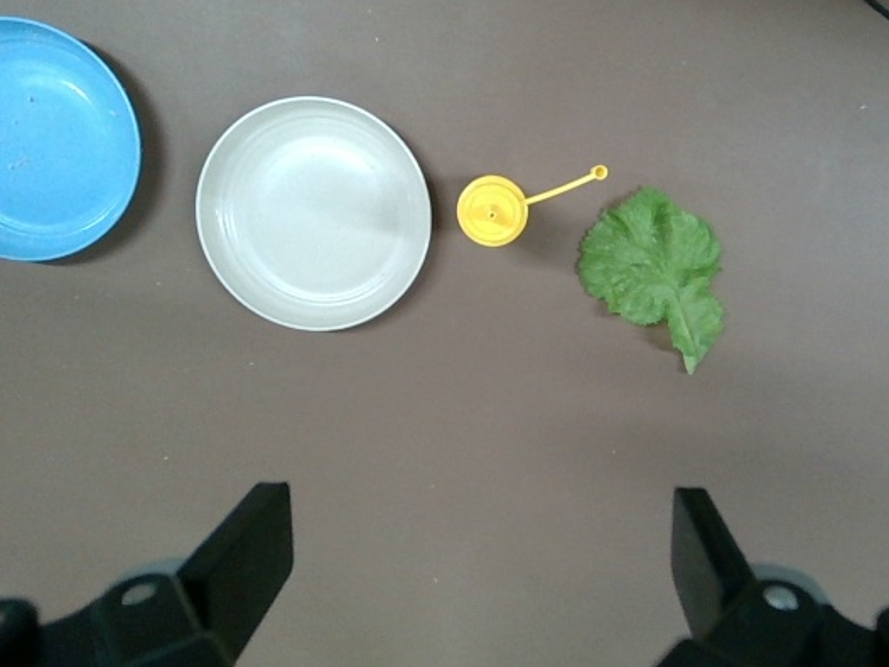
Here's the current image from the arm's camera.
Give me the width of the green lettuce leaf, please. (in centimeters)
Close to 14 cm.
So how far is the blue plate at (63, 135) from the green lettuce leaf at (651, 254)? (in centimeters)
Around 52 cm.
